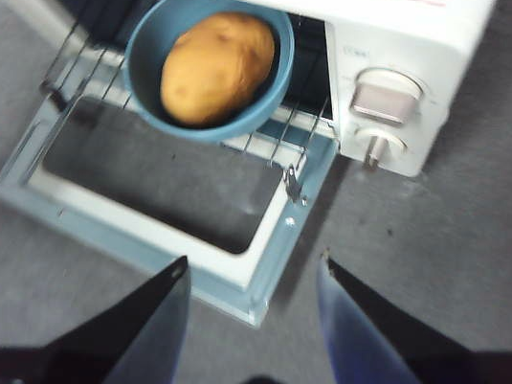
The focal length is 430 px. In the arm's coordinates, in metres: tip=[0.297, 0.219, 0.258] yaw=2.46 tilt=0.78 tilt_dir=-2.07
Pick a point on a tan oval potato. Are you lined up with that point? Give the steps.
Tan oval potato: pixel (216, 67)
Where the gripper would land, going straight down: (303, 328)
Offset right in the image ≈ -0.040 m
Offset up in the image ≈ 0.145 m
Image right, in the arm's axes = (cos(yaw), sin(yaw)) = (cos(2.46), sin(2.46)) = (-0.777, 0.630)
Image up, in the arm's axes = (-sin(yaw), cos(yaw)) = (-0.630, -0.777)
Move = offset right * image right + offset up * image up = -0.040 * (-0.777, 0.630) + 0.145 * (-0.630, -0.777) = (-0.060, -0.138) m
Goal = tip + move = (0.297, 0.219) + (-0.060, -0.138) = (0.237, 0.081) m
Length of the move = sqrt((-0.060)^2 + (-0.138)^2) = 0.150 m
Lined up (within 0.02 m)? 0.150 >= 0.02, so no
